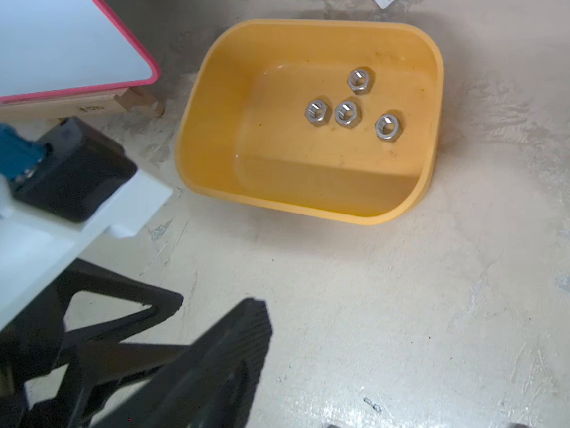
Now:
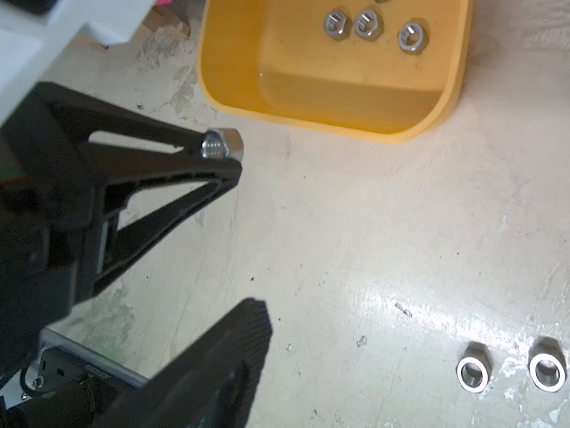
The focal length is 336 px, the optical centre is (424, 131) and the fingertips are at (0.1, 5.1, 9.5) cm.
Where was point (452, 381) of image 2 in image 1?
out of view
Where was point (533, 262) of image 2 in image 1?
[501, 343]
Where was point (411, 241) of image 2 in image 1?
[383, 326]
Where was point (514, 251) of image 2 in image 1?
[483, 332]
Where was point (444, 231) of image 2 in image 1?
[415, 314]
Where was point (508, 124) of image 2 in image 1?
[475, 208]
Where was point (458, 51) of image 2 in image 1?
[432, 144]
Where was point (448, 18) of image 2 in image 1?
[421, 112]
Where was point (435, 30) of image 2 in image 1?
[409, 121]
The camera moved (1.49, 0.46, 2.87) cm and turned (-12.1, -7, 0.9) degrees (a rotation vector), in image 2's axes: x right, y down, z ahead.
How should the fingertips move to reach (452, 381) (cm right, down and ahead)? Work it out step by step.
In image 1: out of view, so can't triangulate
Depth by eye ≈ 27.3 cm
Right of the camera ≈ 2.3 cm
Down from the camera ≈ 19.0 cm
From the fingertips = (right, down, depth) − fingertips = (2.3, 19.0, 27.3) − (0.1, 5.1, 9.5) = (2.2, 13.9, 17.8) cm
If I closed now, would that point be between the fingertips? no
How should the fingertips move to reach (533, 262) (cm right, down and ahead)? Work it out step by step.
In image 1: (501, 343)
Lens distortion: small
Without the rotation = (501, 343) rotated by (12.1, 7, -0.9) degrees = (538, 258)
Disparity in x = 538 − 533 = 5 px, too small to triangulate
Depth by eye ≈ 26.1 cm
Right of the camera ≈ 8.5 cm
Down from the camera ≈ 9.5 cm
From the fingertips = (right, down, depth) − fingertips = (8.5, 9.5, 26.1) − (0.1, 5.1, 9.5) = (8.4, 4.4, 16.6) cm
If I closed now, would that point be between the fingertips? no
